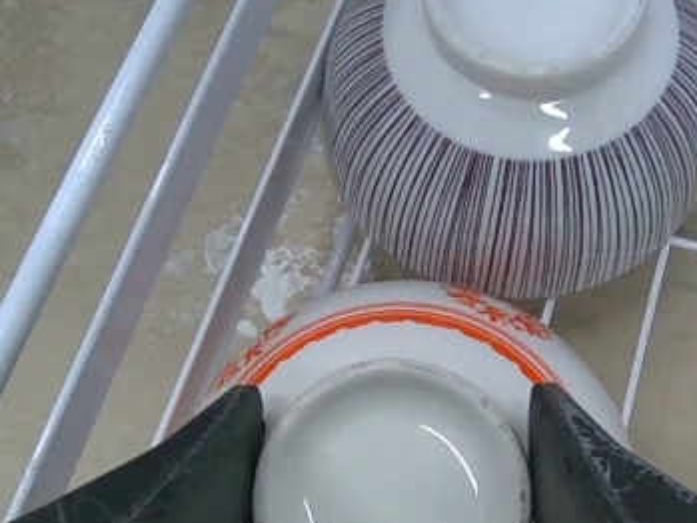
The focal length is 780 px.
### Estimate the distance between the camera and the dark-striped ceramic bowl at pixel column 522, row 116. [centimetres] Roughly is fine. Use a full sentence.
The dark-striped ceramic bowl at pixel column 522, row 116 appears at a camera distance of 17 cm.

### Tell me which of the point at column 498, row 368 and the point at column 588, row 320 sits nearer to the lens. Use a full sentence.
The point at column 498, row 368 and the point at column 588, row 320 differ in depth, and the closer of them is the point at column 498, row 368.

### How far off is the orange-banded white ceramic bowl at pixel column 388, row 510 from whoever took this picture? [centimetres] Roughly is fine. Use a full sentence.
In this image, the depth of the orange-banded white ceramic bowl at pixel column 388, row 510 is roughly 14 cm.

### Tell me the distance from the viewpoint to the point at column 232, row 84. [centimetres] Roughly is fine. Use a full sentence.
The distance between the lens and the point at column 232, row 84 is 17 cm.

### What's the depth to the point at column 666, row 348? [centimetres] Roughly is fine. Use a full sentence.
The point at column 666, row 348 sits 24 cm from the camera.

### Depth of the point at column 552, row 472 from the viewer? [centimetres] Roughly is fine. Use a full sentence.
Looking through the camera, the point at column 552, row 472 is about 12 cm away.

